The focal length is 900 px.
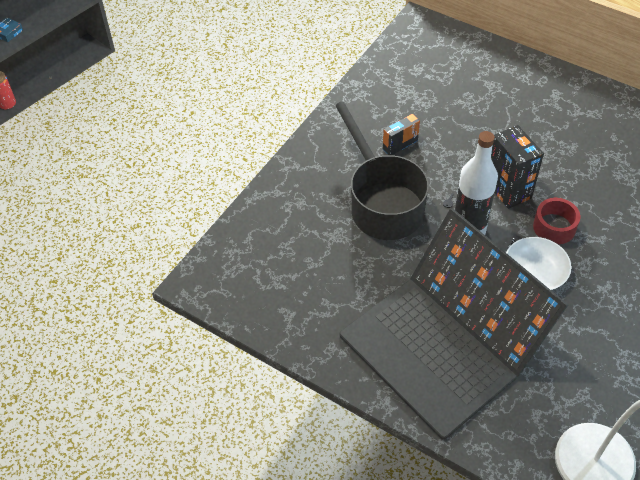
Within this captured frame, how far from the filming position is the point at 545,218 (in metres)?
2.04

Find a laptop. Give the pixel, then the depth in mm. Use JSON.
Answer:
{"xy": [456, 327], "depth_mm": 1857}

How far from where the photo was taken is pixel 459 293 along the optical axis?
6.079 ft

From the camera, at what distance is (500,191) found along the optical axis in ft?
6.74

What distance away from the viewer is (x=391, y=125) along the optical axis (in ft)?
6.96

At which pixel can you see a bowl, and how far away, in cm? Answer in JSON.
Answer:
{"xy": [542, 260], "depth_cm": 196.4}

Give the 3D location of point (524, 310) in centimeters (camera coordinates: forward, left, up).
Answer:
(175.8, -39.7, -13.7)

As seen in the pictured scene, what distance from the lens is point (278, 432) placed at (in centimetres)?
271.4

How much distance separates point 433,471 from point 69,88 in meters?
2.08

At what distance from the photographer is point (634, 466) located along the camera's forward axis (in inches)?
65.73

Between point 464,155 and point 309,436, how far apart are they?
103.2 centimetres

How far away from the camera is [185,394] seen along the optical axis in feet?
9.17

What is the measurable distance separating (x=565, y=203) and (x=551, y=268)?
0.16 m

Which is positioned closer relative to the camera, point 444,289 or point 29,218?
point 444,289

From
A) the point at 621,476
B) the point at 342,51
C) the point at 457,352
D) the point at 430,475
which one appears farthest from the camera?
the point at 342,51

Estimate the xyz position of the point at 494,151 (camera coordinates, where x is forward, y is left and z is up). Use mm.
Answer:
(2007, -387, 196)

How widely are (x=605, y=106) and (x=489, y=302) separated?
730mm

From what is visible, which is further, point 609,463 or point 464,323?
point 464,323

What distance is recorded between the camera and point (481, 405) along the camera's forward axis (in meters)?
1.75
